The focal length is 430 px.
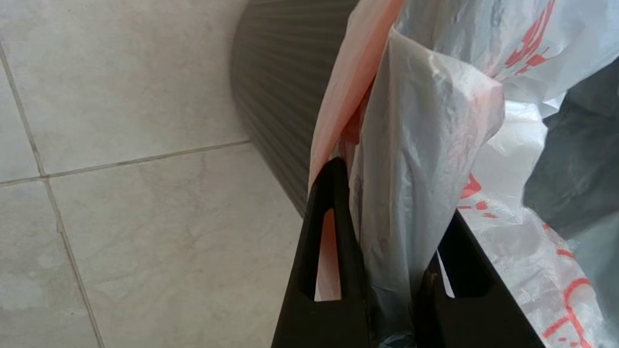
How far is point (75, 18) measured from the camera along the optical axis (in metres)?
0.31

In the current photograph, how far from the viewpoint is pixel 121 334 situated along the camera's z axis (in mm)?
388

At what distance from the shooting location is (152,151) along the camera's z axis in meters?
0.35

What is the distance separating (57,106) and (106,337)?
20.5cm

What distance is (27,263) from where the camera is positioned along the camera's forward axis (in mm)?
342

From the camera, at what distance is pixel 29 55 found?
30.3cm

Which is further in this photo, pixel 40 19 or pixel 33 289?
pixel 33 289

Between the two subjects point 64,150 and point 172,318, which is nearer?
point 64,150

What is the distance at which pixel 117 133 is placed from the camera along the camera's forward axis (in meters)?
0.34

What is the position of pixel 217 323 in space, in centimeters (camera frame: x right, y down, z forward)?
(-9.1, 14.9, 42.2)

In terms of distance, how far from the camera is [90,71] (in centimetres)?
32.0

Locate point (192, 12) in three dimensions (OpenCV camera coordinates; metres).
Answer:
(-0.089, -0.123, 0.334)

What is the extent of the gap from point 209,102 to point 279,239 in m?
0.15

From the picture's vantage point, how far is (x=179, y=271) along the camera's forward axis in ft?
1.28

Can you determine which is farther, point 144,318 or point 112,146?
point 144,318

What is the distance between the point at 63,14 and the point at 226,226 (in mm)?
203

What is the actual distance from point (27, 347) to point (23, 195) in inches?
5.28
